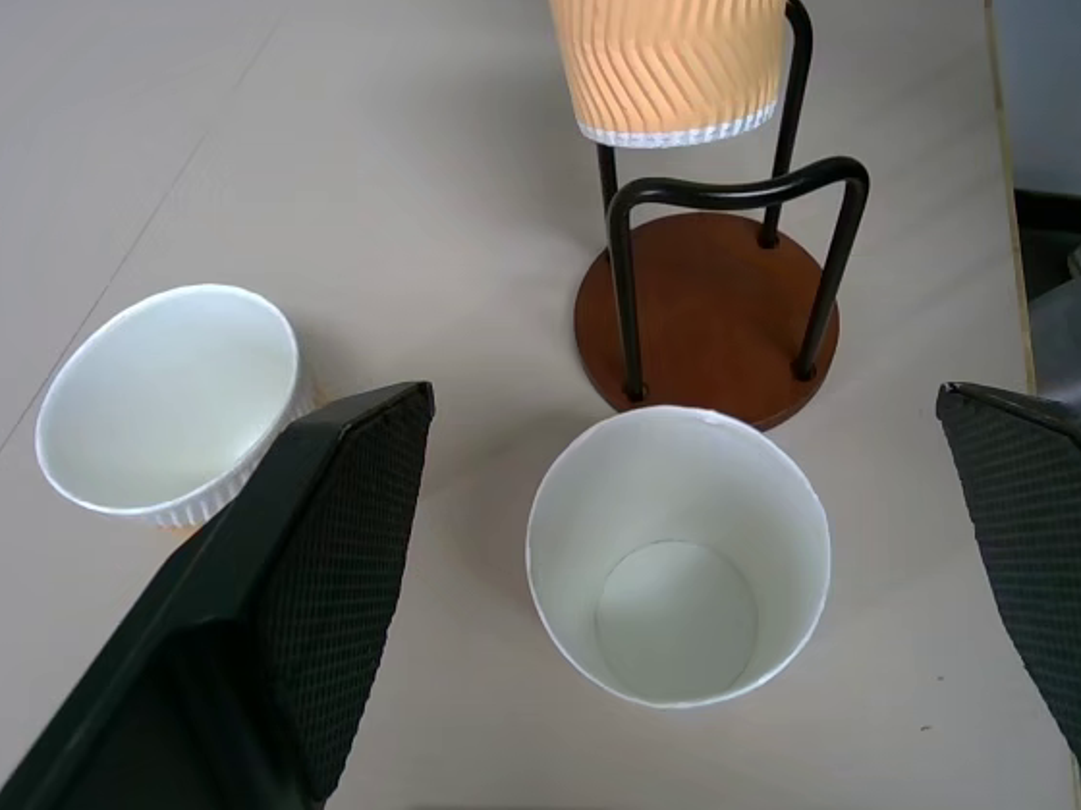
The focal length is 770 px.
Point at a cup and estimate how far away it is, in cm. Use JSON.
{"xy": [168, 405], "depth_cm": 25.2}
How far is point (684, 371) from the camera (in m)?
0.296
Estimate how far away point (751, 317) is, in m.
0.305
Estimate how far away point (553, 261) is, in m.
0.337
